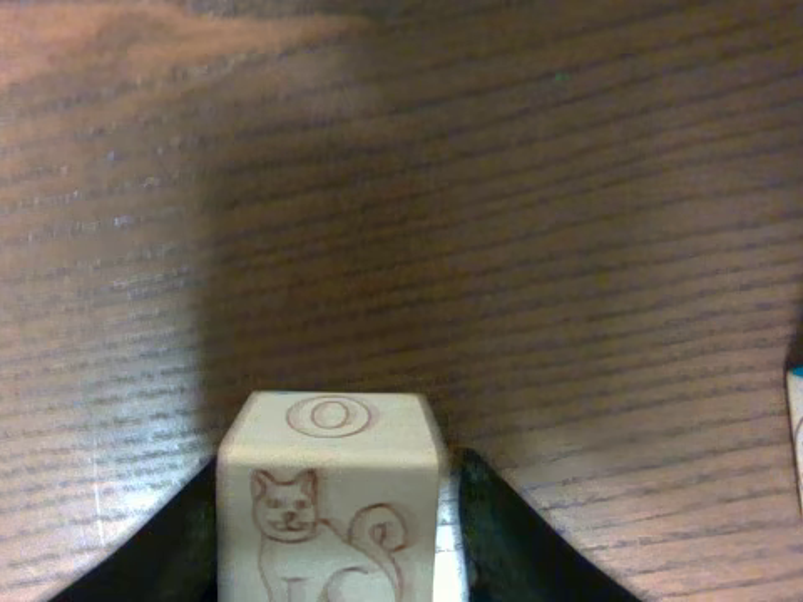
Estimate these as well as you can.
### vertical offset, wrist-cam image, gripper line to the block located at [332, 457]
(Unit: cm) Answer in JSON. Count up as positive.
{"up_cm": 2.1}

